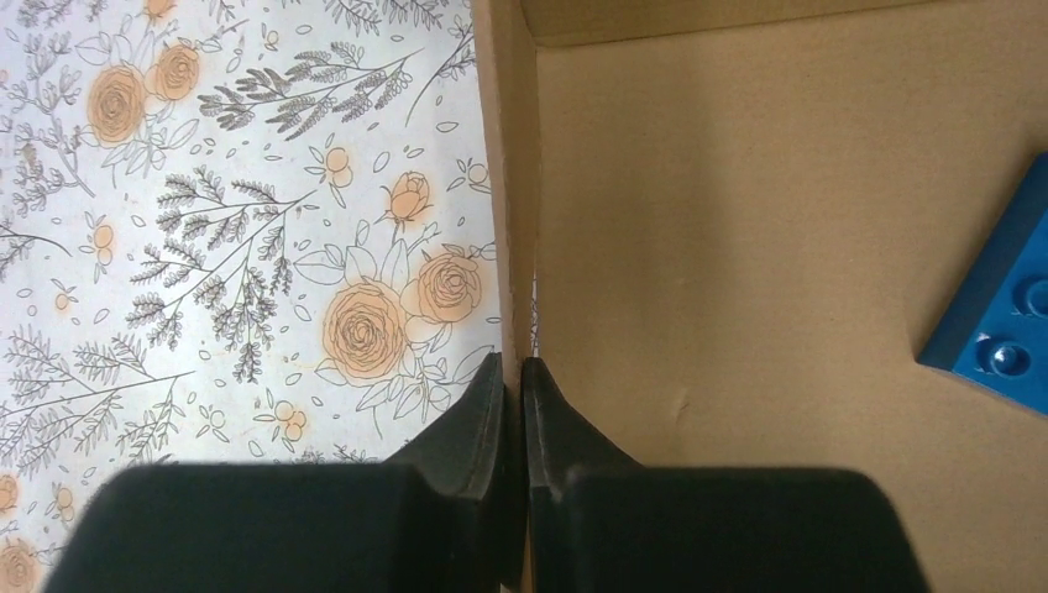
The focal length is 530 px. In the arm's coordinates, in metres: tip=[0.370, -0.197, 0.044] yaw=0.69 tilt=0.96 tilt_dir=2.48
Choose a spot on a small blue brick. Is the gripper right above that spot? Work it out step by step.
Small blue brick: pixel (988, 342)
Going straight down, the gripper lands at: (554, 360)
Offset right in the picture ~ 0.116 m
Offset up in the picture ~ 0.008 m
Picture right, in the arm's axes = (cos(yaw), sin(yaw)) = (cos(0.69), sin(0.69)) = (0.771, 0.637)
Picture up, in the arm's axes = (-sin(yaw), cos(yaw)) = (-0.637, 0.771)
Move = offset right * picture right + offset up * picture up = 0.116 * (0.771, 0.637) + 0.008 * (-0.637, 0.771) = (0.084, 0.080) m
Target = tip + move = (0.370, -0.197) + (0.084, 0.080) = (0.454, -0.117) m
Distance to move = sqrt(0.084**2 + 0.080**2) = 0.116 m
Lined up (within 0.02 m)? 0.116 >= 0.02, so no
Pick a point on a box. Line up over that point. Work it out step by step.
Box: pixel (758, 161)
Going straight down, the gripper lands at: (554, 360)
Offset right in the picture ~ 0.066 m
Offset up in the picture ~ 0.060 m
Picture right, in the arm's axes = (cos(yaw), sin(yaw)) = (cos(0.69), sin(0.69)) = (0.771, 0.637)
Picture up, in the arm's axes = (-sin(yaw), cos(yaw)) = (-0.637, 0.771)
Move = offset right * picture right + offset up * picture up = 0.066 * (0.771, 0.637) + 0.060 * (-0.637, 0.771) = (0.013, 0.088) m
Target = tip + move = (0.370, -0.197) + (0.013, 0.088) = (0.383, -0.109) m
Distance to move = sqrt(0.013**2 + 0.088**2) = 0.089 m
Lined up to begin with (within 0.02 m)? 0.089 >= 0.02, so no
